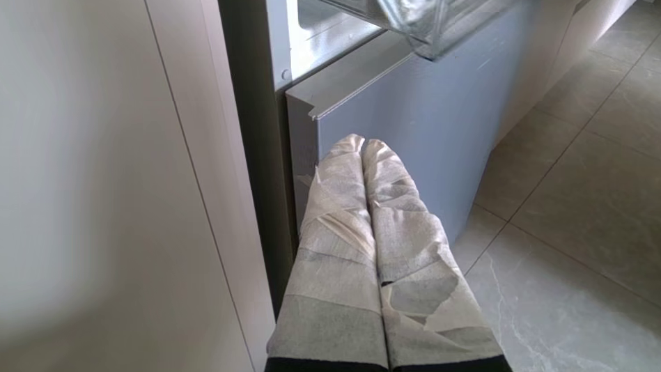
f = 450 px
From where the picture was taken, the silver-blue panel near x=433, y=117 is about 0.699 metres away.
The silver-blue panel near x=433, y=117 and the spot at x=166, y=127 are 0.416 metres apart.
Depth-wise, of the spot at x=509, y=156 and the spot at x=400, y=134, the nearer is the spot at x=400, y=134.
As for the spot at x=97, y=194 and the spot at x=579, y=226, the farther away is the spot at x=579, y=226.
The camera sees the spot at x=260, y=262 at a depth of 0.688 metres.
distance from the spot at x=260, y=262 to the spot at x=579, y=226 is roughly 1.077 metres
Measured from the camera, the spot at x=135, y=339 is 0.546 metres away.
